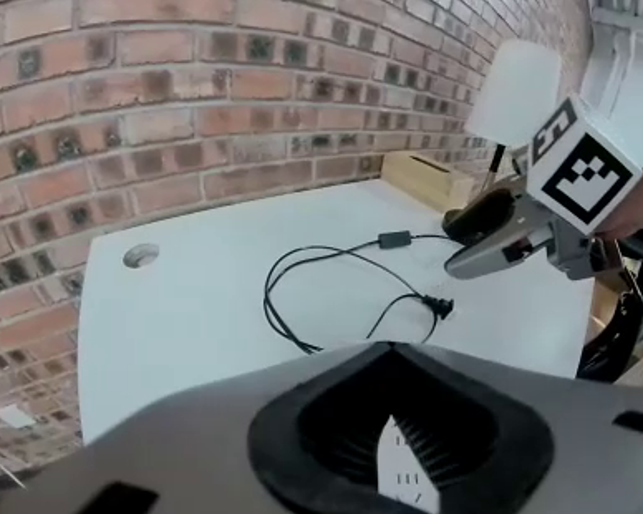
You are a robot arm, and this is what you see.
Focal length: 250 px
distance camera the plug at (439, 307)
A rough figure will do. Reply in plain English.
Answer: Approximately 30 cm.
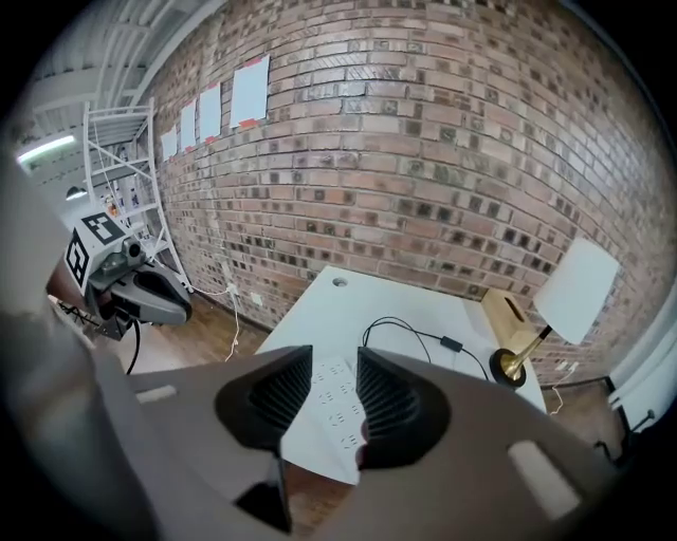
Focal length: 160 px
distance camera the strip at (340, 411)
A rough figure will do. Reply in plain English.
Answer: Approximately 22 cm.
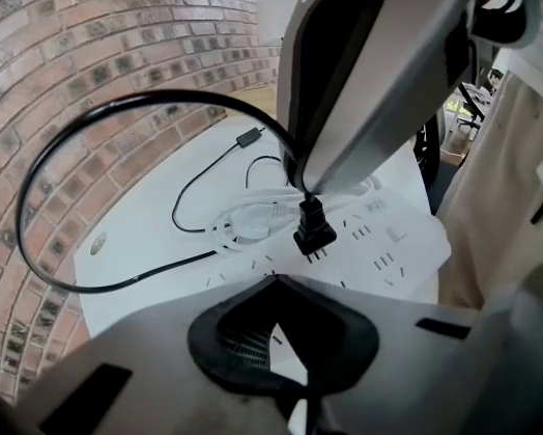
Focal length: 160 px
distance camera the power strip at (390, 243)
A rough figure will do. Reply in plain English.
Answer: Approximately 11 cm.
